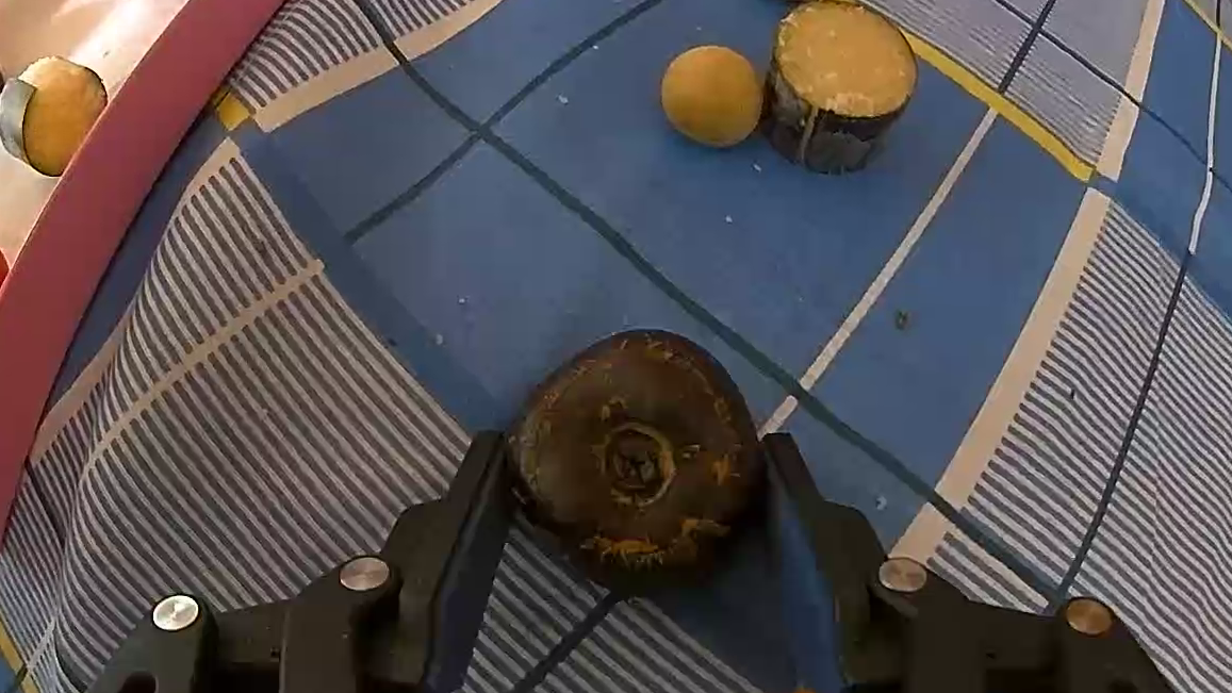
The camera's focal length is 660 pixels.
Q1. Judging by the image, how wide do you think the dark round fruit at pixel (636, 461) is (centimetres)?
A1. around 4.1 centimetres

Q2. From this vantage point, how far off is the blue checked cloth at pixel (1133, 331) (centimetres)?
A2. around 13.3 centimetres

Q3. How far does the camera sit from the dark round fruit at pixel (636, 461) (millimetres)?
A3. around 102 millimetres

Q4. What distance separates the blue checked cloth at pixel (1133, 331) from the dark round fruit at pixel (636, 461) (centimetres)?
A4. around 13.4 centimetres

